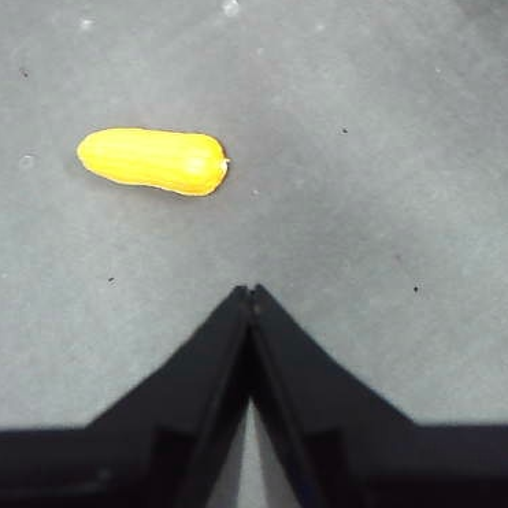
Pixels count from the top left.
the yellow corn cob depth value	47.8 cm.
grip width for the yellow corn cob	4.4 cm.
